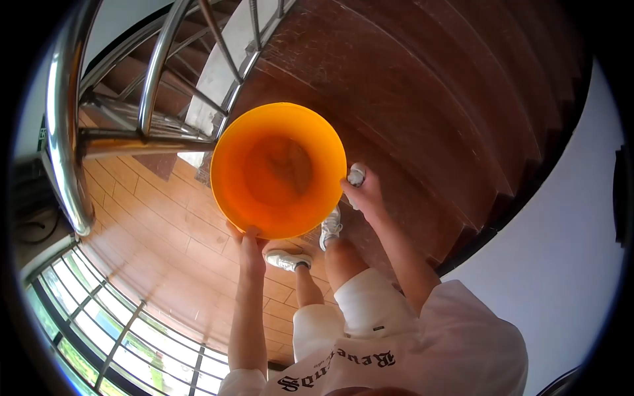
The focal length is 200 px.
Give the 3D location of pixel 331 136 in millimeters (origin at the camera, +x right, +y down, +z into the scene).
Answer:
(24, -138, 446)

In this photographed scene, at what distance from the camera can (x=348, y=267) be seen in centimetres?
53.0

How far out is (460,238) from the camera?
1212 millimetres

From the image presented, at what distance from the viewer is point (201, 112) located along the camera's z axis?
76.2cm

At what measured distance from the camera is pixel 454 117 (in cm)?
76.1

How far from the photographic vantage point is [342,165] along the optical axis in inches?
18.45

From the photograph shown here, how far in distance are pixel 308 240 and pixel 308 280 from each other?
0.784 feet

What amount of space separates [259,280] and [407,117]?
0.82 m

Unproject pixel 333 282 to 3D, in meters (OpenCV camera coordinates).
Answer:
(0.037, 0.249, 0.555)

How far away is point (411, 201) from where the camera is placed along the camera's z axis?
1.04 meters

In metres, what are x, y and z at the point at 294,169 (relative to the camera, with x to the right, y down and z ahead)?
(-0.104, -0.108, 0.772)

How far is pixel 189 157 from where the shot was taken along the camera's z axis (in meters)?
0.91

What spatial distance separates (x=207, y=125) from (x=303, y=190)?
55.1 centimetres

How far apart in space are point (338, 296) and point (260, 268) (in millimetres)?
252

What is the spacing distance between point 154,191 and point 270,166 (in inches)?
39.09

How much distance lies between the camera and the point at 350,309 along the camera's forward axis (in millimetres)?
511

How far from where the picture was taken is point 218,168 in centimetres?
42.4
